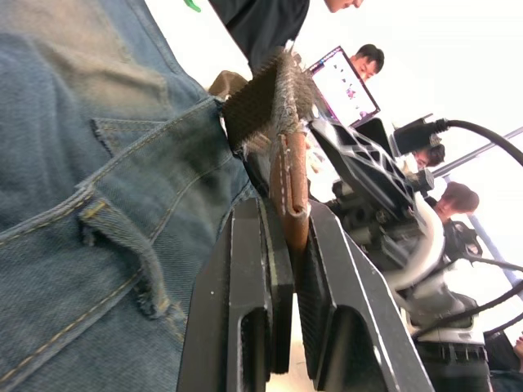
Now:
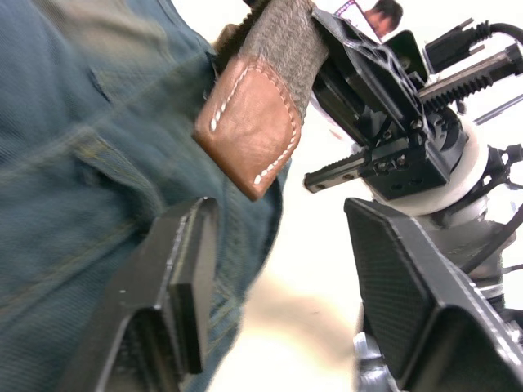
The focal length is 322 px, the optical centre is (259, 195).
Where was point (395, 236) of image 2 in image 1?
on the gripper
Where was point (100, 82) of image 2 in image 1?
[101, 131]
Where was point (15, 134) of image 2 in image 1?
[17, 193]
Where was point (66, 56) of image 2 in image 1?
[70, 107]
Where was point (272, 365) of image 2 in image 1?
out of view
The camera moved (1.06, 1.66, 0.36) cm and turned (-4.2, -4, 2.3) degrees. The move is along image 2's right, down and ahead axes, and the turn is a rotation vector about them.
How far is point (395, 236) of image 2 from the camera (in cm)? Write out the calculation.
In image 1: it moves with the camera, so can't triangulate
Depth ≈ 6.8 cm
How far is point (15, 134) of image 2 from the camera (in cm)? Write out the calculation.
In image 1: (17, 193)
Lens distortion: small
Without the rotation = (17, 193) rotated by (4.2, 4, -2.3) degrees = (50, 179)
Disparity in y = 179 - 134 = 45 px
Pixels from centre = 179 - 195 = -16 px
Depth = (focal length * move down - pixels from centre * move ahead) / disparity = (322 * 1.66 - (-16) * 0.36) / 45 = (534.52 - (-5.76)) / 45 = 540.28 / 45 = 12.0 cm
